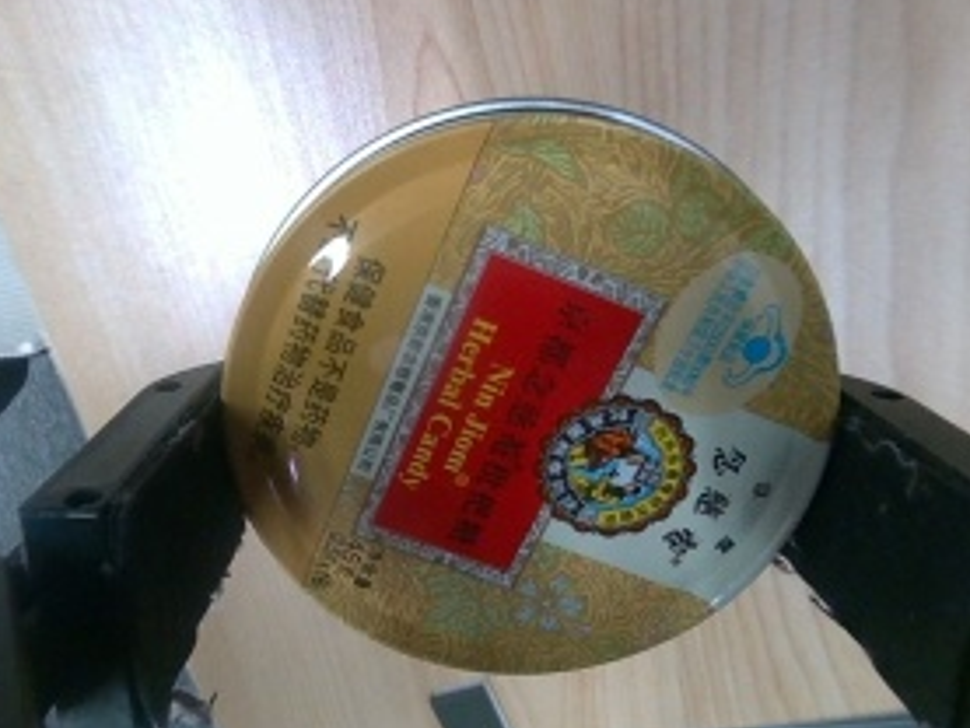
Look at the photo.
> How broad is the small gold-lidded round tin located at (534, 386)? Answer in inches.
2.7in
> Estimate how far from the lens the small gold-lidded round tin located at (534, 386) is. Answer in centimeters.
8.1cm
